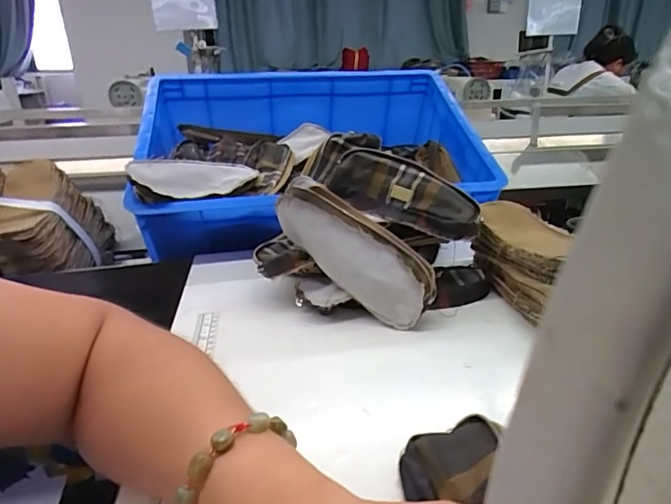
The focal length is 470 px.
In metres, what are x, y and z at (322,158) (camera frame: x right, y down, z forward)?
(-0.016, -0.120, 0.601)

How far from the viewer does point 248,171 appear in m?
0.714

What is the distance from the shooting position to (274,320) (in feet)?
1.580

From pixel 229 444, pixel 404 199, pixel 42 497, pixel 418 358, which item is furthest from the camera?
pixel 42 497

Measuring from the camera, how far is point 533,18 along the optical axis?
2.010 m

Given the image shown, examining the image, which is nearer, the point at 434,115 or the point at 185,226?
the point at 185,226

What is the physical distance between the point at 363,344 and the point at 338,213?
13.8 cm

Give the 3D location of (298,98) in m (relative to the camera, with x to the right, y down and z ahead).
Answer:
(-0.067, -0.283, 0.866)

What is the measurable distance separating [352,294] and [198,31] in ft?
4.961

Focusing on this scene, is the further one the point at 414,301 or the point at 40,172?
the point at 40,172

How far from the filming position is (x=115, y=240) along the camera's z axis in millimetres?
818

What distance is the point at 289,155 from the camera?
736 mm

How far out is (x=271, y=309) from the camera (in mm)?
503

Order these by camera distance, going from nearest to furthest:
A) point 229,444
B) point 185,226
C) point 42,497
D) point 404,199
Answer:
point 229,444 → point 404,199 → point 185,226 → point 42,497

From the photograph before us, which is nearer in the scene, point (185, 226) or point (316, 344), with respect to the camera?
point (316, 344)

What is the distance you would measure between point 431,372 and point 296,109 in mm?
619

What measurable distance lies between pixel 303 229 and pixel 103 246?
0.425m

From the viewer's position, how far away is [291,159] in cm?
74.1

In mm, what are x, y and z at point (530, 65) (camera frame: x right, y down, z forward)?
(927, -882, 2176)

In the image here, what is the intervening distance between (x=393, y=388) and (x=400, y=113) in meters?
0.647

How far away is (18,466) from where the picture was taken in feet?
2.599

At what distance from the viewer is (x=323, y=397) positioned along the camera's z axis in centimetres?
41.3

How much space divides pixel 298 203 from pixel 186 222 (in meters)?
0.202
